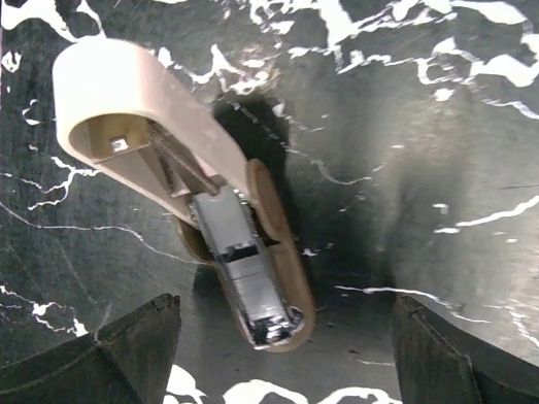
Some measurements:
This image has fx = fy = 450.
What's the straight-line gap from fingertip to the stapler located at column 136, row 128? Give it in centimetres.
Answer: 8 centimetres
